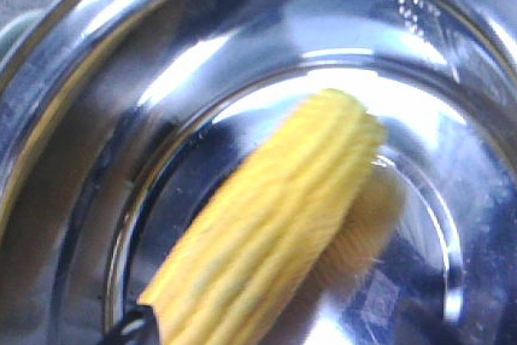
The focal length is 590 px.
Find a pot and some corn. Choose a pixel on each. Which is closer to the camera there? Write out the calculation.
Pot: pixel (169, 60), depth ~ 24.5 cm
Corn: pixel (228, 278), depth ~ 20.3 cm
Depths: 20.3 < 24.5
Closer to the camera: corn
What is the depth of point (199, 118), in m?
0.26
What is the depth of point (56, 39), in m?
0.23
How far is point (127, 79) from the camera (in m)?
0.24
